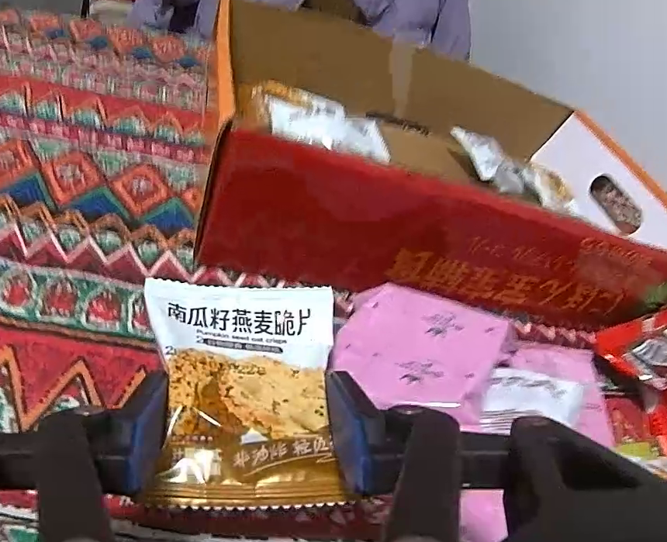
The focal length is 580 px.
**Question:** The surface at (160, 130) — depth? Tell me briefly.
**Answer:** I'd say 329 mm.

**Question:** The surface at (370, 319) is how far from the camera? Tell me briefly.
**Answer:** Estimated at 225 mm.

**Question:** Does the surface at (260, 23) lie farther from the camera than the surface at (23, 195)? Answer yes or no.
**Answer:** yes

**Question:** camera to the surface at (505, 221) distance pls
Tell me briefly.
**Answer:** Looks like 255 mm.

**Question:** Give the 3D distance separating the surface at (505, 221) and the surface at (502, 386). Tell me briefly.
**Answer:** 80 mm

